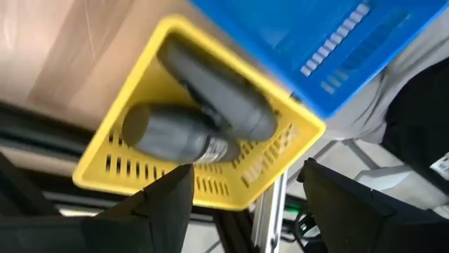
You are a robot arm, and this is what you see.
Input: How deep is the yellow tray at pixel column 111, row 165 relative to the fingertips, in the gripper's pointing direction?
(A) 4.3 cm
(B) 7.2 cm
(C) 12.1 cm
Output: A
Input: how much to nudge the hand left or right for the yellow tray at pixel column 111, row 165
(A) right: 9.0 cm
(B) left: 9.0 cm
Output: B
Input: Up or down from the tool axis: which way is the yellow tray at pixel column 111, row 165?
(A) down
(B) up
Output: A
